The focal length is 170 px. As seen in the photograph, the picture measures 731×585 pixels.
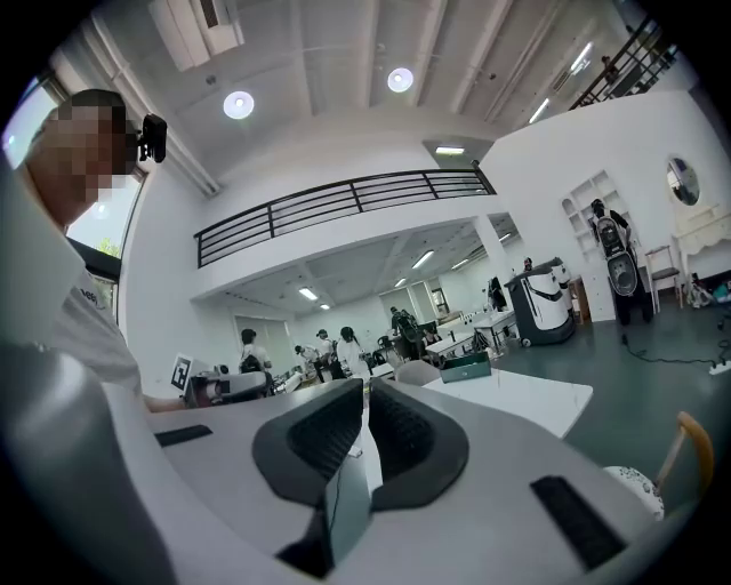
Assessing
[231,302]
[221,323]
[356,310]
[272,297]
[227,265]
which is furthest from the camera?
[356,310]

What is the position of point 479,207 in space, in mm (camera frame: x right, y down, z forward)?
(2116, -1673, 2760)

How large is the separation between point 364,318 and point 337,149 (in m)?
5.029

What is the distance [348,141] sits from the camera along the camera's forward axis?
9.923 feet

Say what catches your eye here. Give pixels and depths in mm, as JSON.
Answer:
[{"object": "box", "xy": [466, 367], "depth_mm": 713}]

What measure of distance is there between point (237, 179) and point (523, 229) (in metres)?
5.866

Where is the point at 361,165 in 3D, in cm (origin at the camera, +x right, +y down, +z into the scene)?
(-13.9, -260.2, 297.9)

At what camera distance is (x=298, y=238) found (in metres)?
2.359

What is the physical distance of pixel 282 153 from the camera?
2.803m

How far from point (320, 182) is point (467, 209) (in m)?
2.765

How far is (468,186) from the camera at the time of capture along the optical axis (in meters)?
3.159

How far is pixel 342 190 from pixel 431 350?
3062 millimetres

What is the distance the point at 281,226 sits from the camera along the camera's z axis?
2.567m

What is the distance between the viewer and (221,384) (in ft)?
0.618

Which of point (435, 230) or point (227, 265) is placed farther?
point (435, 230)

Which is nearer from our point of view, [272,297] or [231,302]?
[231,302]

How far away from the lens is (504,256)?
259.5cm

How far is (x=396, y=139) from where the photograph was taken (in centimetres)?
320.6
